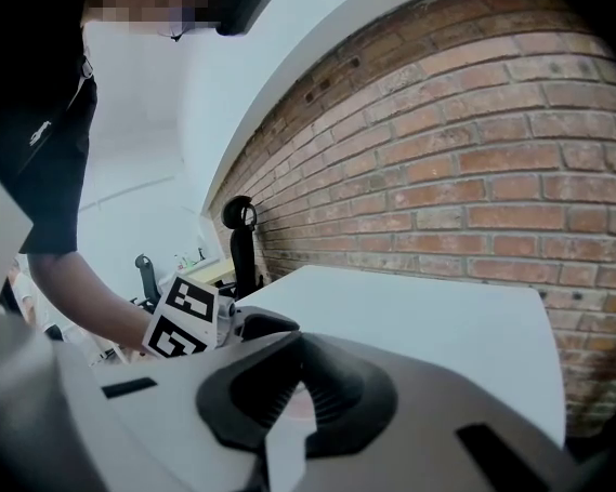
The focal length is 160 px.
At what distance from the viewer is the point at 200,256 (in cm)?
207.1

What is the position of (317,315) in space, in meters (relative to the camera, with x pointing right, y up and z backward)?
(0.024, -0.172, -0.385)

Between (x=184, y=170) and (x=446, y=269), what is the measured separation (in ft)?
9.60

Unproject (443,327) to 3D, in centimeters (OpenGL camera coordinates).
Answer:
(24.4, -14.3, -22.4)

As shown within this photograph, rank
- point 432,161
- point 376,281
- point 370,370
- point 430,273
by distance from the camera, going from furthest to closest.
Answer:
point 376,281
point 430,273
point 432,161
point 370,370

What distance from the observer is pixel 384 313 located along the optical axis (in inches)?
12.57

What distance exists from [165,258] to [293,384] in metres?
2.59

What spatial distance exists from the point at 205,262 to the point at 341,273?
1.97 metres

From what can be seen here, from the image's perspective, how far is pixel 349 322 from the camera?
32.9 centimetres

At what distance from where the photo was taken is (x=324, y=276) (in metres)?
0.59

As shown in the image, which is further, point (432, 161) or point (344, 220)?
point (344, 220)

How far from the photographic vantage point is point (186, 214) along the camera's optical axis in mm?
2001

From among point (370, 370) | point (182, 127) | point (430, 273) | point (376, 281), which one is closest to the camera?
point (370, 370)

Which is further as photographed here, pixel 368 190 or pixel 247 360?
pixel 368 190

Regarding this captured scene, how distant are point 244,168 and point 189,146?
1.08m

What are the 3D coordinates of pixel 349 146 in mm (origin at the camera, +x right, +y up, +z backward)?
(115, 282, -420)

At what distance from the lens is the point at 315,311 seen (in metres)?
0.40

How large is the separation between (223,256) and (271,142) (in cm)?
195.5

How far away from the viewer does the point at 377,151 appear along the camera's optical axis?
14.64 inches

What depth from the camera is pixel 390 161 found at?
1.172 feet

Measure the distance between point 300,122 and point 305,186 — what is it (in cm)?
23.0

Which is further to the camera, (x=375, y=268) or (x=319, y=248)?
(x=319, y=248)

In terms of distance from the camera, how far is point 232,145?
2.291 feet
